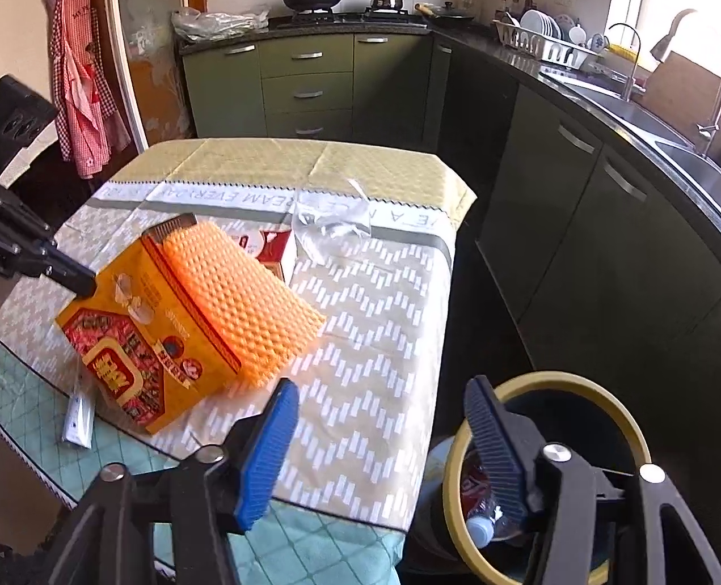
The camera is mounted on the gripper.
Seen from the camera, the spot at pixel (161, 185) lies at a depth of 46.5 cm.
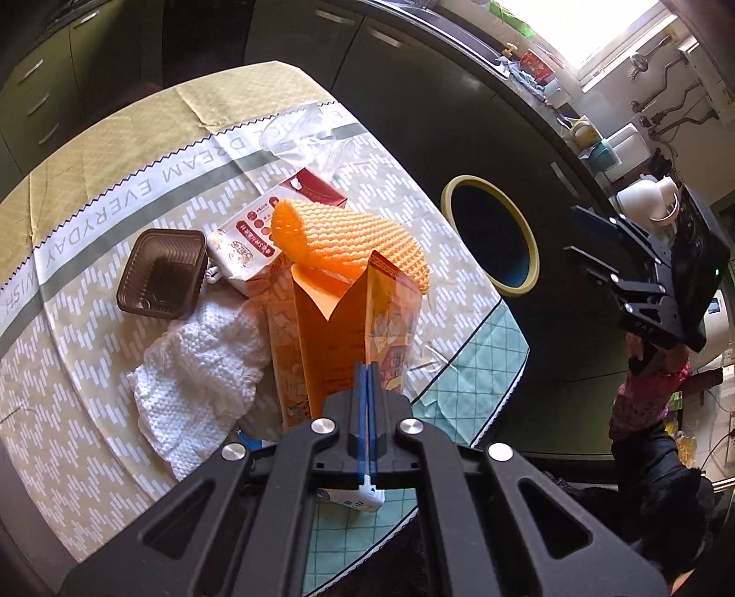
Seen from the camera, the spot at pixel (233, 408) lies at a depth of 16.9 cm.
